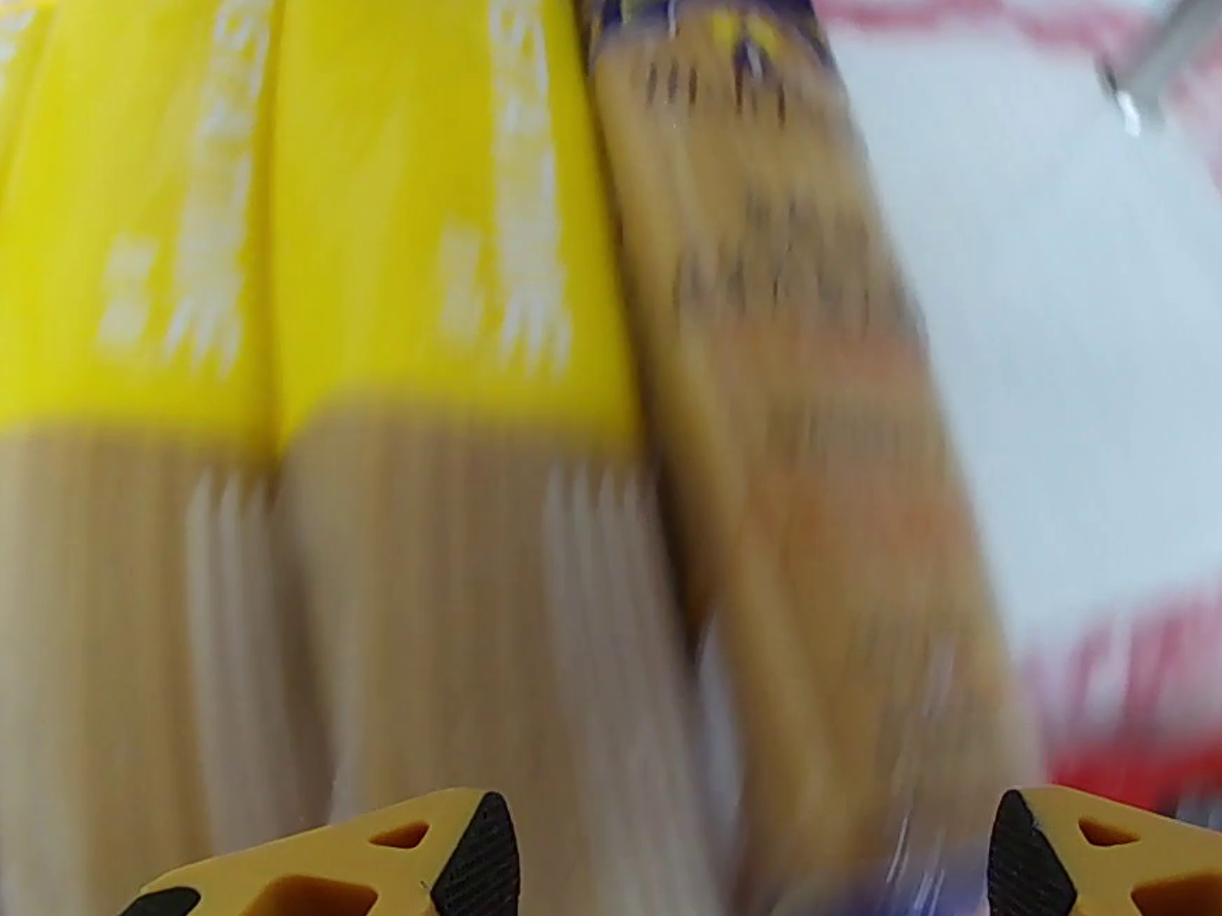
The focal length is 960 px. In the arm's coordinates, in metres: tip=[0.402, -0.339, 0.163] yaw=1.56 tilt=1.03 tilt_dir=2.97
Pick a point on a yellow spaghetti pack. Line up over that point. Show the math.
Yellow spaghetti pack: at (466, 477)
Spot straight below the gripper: (607, 831)
Error right in the image ≈ -0.027 m
Error up in the image ≈ 0.058 m
Image right, in the arm's axes = (cos(yaw), sin(yaw)) = (cos(1.56), sin(1.56)) = (0.011, 1.000)
Image up, in the arm's axes = (-sin(yaw), cos(yaw)) = (-1.000, 0.011)
Move = error right × image right + error up × image up = -0.027 × (0.011, 1.000) + 0.058 × (-1.000, 0.011) = (-0.058, -0.026) m
Goal = tip + move = (0.402, -0.339) + (-0.058, -0.026) = (0.344, -0.365) m
Length of the move = √((-0.058)² + (-0.026)²) = 0.064 m
Lined up before moving (within 0.02 m)? 0.064 ≥ 0.02, so no
